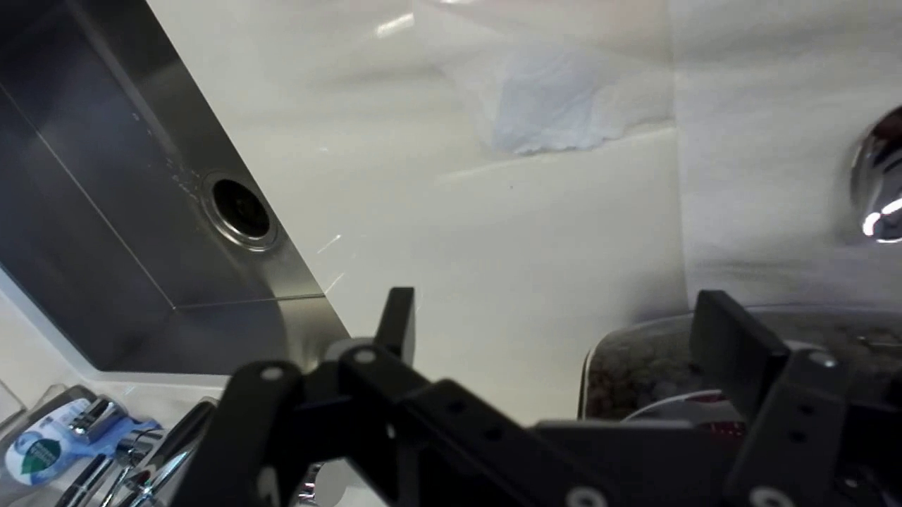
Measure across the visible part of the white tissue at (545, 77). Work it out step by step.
Real span ≈ 10.3 cm
Opposite edges: (449, 77), (671, 77)
Span in pixels = 671 − 449 = 222 px
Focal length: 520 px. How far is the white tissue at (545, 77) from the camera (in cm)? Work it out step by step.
Depth = focal length × real span / span in pixels = 520 × 10.3 / 222 = 24.1 cm
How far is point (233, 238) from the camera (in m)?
0.715
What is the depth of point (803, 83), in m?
0.202
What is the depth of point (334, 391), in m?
0.112
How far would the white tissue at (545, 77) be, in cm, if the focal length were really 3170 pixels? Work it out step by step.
Depth = focal length × real span / span in pixels = 3170 × 10.3 / 222 = 147.1 cm
